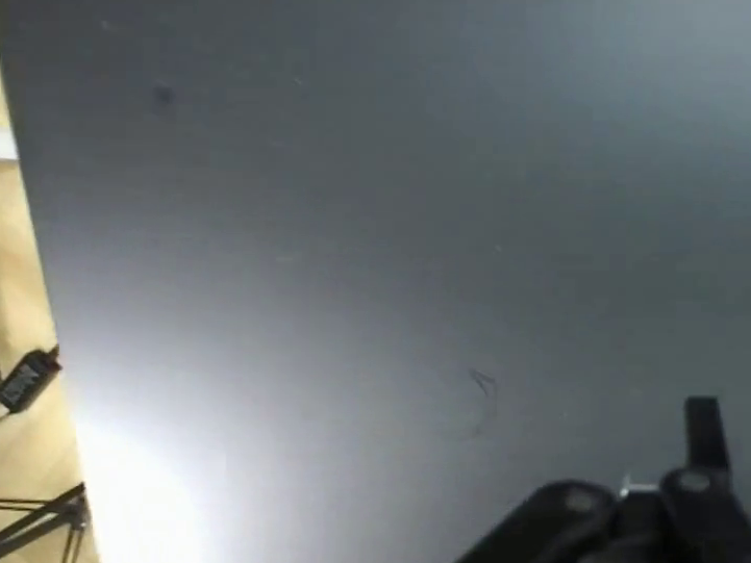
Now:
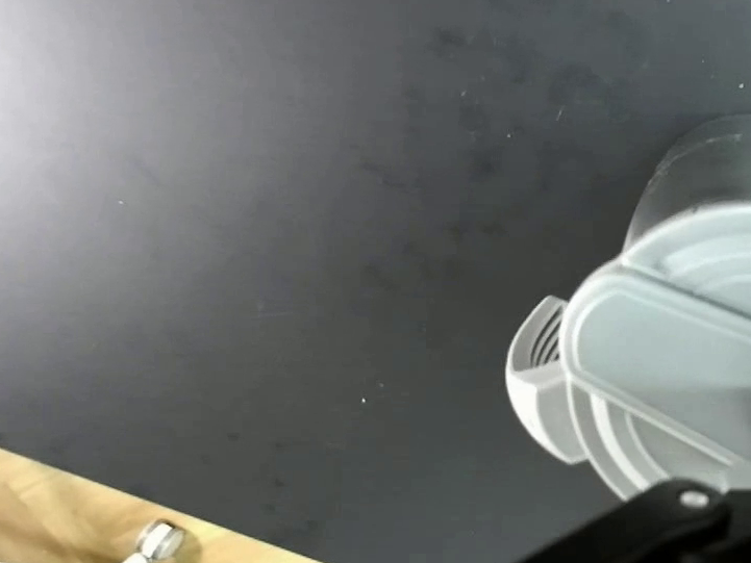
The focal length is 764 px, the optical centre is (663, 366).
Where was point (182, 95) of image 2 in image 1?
hidden
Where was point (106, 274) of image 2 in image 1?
out of view
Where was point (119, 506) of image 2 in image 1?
out of view
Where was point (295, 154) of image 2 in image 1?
hidden
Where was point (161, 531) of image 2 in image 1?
out of view
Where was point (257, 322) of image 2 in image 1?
out of view
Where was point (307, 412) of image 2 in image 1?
out of view
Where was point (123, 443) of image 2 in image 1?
out of view
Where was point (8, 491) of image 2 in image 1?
out of view
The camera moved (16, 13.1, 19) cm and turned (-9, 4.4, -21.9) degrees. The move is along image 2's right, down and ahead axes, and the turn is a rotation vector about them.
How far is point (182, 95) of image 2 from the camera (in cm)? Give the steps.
Match in image 1: hidden, so can't triangulate
Depth ~ 40.0 cm
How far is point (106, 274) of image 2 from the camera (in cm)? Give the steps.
Match in image 1: out of view, so can't triangulate
Depth ~ 44.1 cm
